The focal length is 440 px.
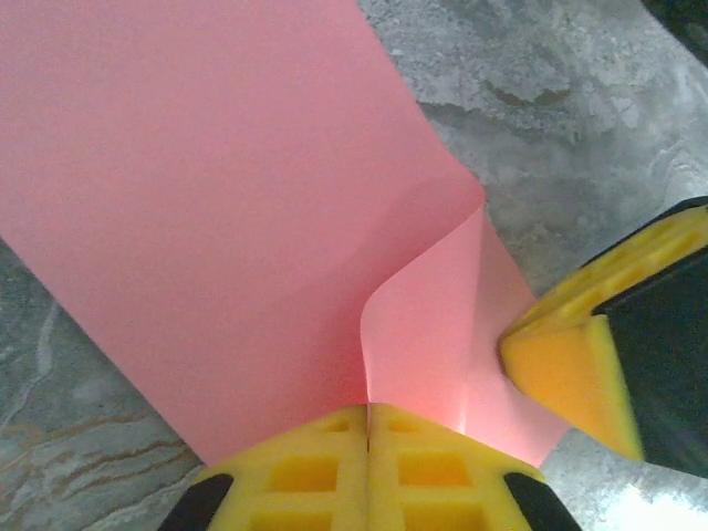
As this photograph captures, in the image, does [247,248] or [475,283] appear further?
[475,283]

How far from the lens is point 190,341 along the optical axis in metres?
0.091

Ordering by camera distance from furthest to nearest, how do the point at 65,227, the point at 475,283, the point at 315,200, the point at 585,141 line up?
1. the point at 585,141
2. the point at 475,283
3. the point at 315,200
4. the point at 65,227

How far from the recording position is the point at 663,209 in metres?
0.175

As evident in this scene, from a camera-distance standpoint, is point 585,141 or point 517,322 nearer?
point 517,322

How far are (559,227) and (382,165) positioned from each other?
70 mm

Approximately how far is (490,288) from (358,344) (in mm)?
47

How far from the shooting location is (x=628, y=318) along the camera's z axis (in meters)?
0.090

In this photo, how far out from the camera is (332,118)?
0.360ft

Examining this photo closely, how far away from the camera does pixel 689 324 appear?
85 mm

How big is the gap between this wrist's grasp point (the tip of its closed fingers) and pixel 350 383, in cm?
1.5

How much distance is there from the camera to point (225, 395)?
0.093 meters

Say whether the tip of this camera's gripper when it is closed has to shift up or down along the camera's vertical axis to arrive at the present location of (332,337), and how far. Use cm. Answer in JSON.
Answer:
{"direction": "up", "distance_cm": 1.8}

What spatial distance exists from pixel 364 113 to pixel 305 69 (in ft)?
0.060

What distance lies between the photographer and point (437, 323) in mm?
120

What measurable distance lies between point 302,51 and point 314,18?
11 millimetres

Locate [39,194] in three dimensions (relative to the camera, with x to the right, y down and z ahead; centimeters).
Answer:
(-6.0, -1.4, 8.1)

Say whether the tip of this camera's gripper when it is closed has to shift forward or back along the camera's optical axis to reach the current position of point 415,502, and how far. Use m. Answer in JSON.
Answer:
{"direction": "back", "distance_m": 0.036}

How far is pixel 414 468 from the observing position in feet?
0.232

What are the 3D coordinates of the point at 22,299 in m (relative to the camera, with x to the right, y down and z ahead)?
(-0.062, 0.006, 0.079)

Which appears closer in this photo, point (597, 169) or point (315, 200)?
point (315, 200)

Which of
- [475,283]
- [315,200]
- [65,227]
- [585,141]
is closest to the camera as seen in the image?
[65,227]

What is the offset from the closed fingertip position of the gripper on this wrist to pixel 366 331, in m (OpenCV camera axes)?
(0.001, -0.019, 0.017)

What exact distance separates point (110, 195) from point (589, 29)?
0.173 meters

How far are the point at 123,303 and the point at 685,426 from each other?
118mm

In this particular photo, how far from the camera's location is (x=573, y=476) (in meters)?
0.141

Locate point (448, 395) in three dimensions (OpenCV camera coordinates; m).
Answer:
(0.024, 0.036, 0.119)
